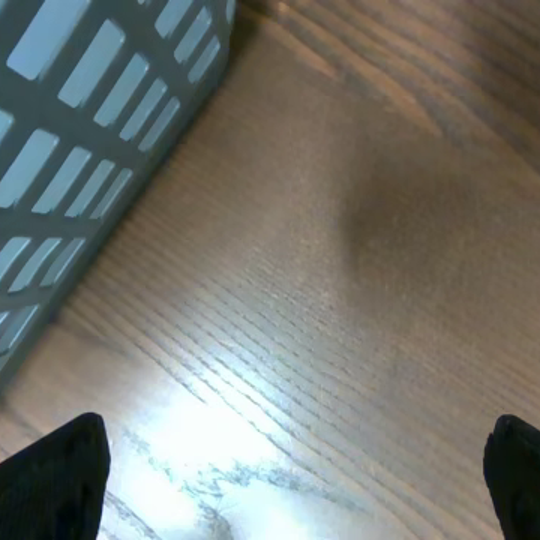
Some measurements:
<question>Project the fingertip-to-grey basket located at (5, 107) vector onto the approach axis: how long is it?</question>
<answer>approx. 5.4 centimetres</answer>
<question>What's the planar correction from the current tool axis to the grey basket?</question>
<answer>left: 7.0 centimetres, up: 5.6 centimetres</answer>
